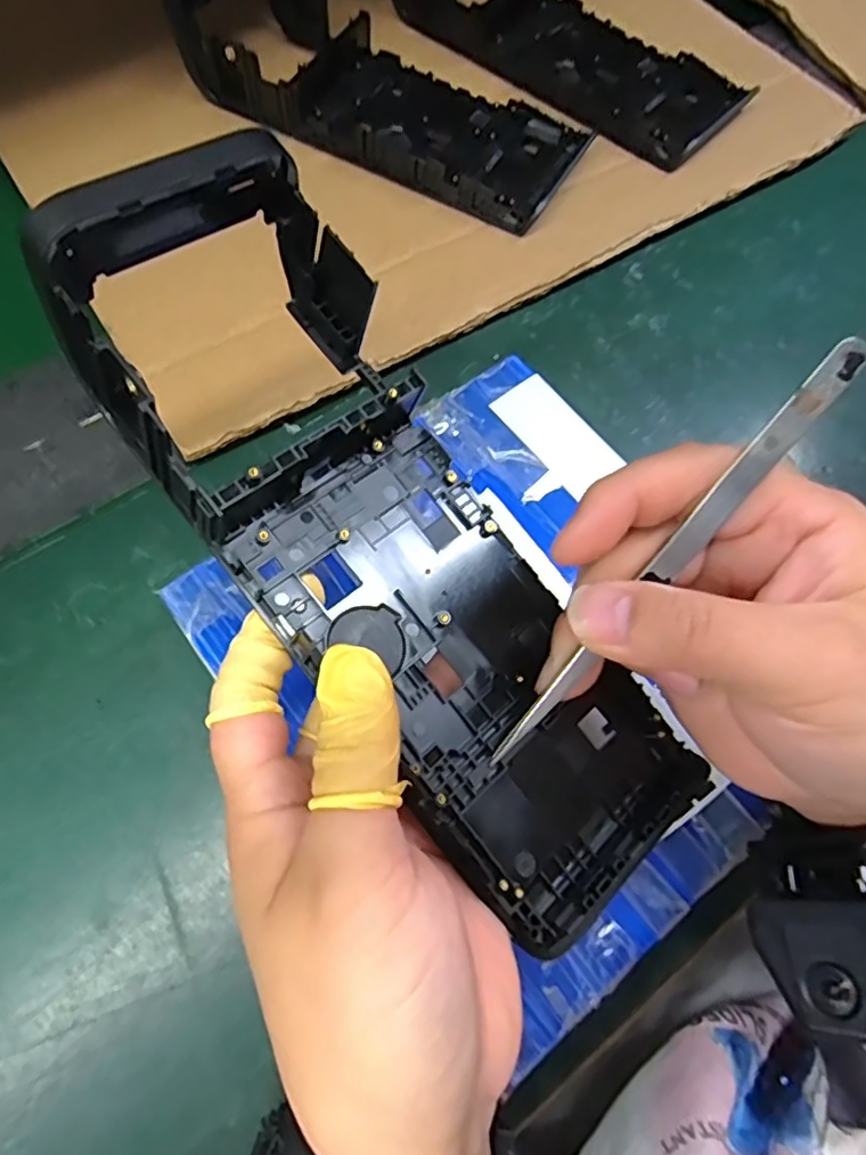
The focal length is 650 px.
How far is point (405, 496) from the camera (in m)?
0.16
